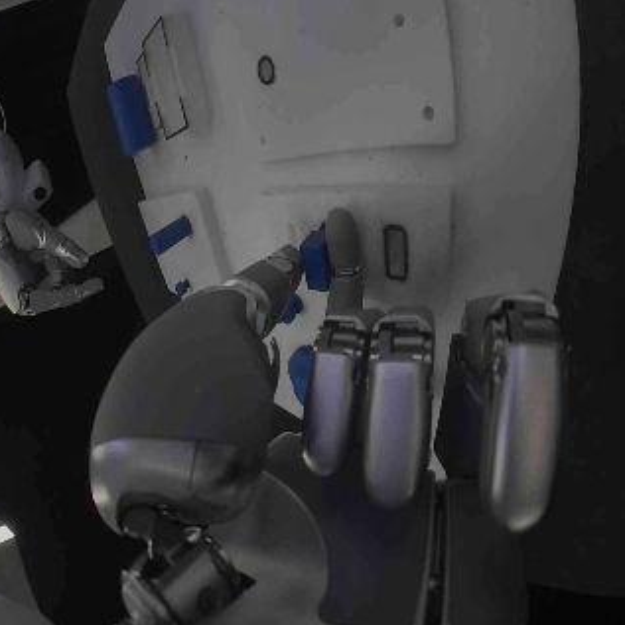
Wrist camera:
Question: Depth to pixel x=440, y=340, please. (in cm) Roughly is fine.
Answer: 14cm

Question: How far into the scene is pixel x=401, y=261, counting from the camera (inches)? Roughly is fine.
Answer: 5in

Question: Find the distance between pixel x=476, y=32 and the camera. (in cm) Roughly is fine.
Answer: 7cm

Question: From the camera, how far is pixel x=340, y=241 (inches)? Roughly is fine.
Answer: 5in

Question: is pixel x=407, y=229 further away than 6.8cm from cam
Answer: yep

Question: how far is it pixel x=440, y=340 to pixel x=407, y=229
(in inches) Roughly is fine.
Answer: 2in

